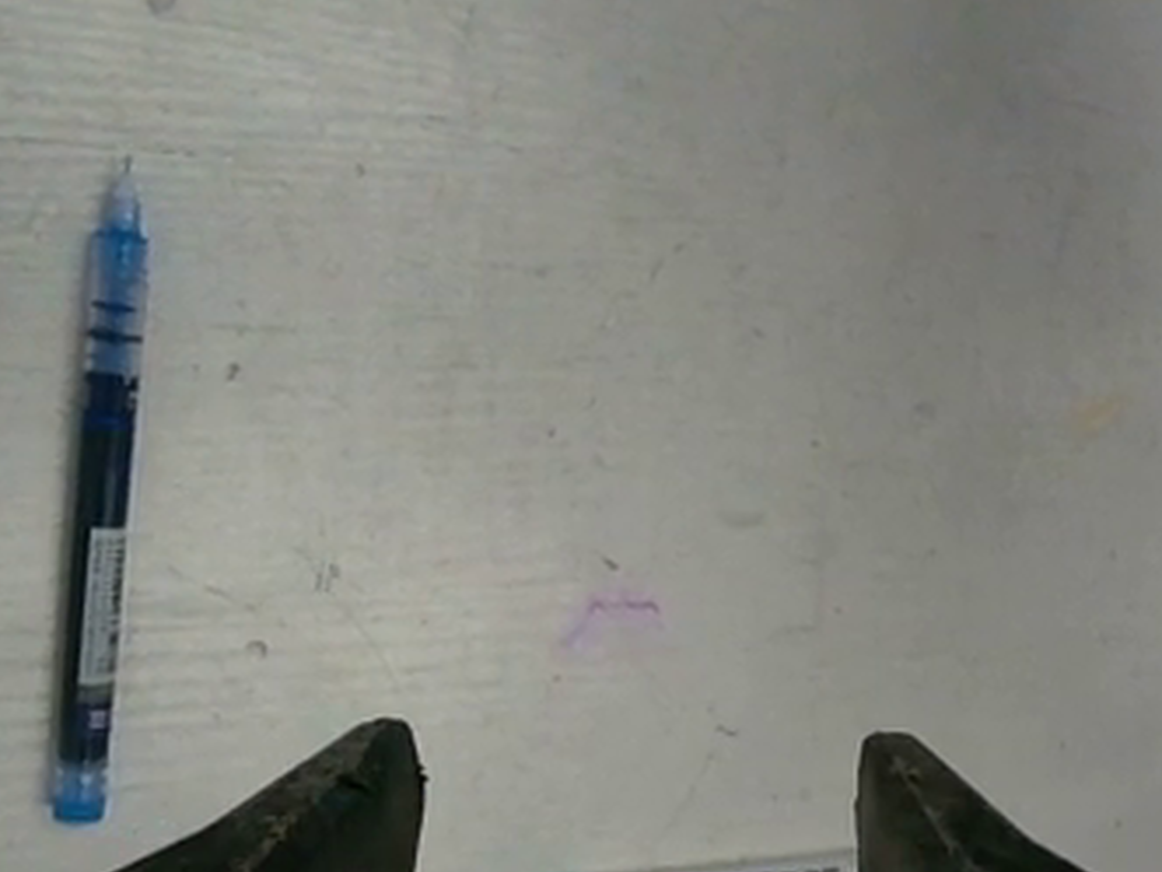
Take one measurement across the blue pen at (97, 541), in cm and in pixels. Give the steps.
True span ≈ 12.0 cm
Opposite edges: (78, 822), (124, 168)
Apparent span = √((124 − 78)² + (822 − 168)²) = 656 px
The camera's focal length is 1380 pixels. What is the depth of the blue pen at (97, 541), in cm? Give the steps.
Depth = focal length × true span / apparent span = 1380 × 12.0 / 656 = 25.2 cm
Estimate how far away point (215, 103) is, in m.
0.249
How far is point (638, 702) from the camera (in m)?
0.329
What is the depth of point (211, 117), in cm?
24.9
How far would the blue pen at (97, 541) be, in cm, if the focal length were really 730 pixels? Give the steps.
Depth = focal length × true span / apparent span = 730 × 12.0 / 656 = 13.4 cm
